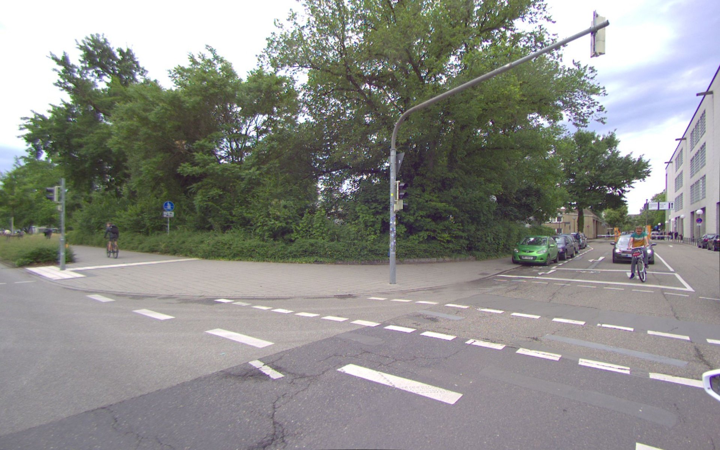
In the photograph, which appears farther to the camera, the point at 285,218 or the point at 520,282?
the point at 285,218

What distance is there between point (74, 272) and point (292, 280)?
291 inches

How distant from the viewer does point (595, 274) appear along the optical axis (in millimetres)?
13310

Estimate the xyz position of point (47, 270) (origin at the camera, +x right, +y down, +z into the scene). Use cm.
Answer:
(-1069, 140, 1253)

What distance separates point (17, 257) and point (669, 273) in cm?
2597

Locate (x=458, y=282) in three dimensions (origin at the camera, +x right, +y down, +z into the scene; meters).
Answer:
(3.00, 1.66, 11.52)

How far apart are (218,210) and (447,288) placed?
14289 mm

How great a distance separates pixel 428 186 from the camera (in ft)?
67.0

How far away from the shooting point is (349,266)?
1448 centimetres

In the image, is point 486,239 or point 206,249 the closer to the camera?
point 206,249

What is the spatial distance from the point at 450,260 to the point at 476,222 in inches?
161

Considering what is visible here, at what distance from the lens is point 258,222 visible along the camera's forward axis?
17.4 metres

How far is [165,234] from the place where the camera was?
2143 centimetres

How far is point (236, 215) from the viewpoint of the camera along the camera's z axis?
19.6m

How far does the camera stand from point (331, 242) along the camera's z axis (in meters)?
17.1

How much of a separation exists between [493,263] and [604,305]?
31.1 ft

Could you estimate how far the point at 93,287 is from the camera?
31.7ft

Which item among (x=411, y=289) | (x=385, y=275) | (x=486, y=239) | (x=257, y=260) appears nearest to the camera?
(x=411, y=289)

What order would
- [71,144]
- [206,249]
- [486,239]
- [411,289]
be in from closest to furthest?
[411,289] < [206,249] < [486,239] < [71,144]

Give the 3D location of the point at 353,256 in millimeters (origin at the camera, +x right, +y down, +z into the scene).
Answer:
(-415, 1263, 17077)

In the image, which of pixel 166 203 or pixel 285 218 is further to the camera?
pixel 166 203

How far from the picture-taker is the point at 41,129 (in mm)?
29834

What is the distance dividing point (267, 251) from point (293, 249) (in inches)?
48.0
